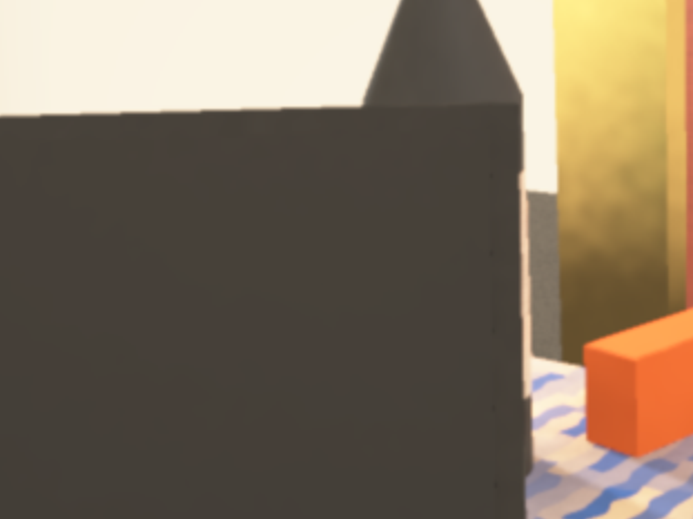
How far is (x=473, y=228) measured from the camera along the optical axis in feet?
1.430

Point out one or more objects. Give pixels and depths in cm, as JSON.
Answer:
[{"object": "block", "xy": [665, 382], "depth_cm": 70.3}]

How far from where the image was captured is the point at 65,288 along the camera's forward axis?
455mm

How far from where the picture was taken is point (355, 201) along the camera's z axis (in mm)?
443

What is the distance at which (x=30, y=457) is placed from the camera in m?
0.451
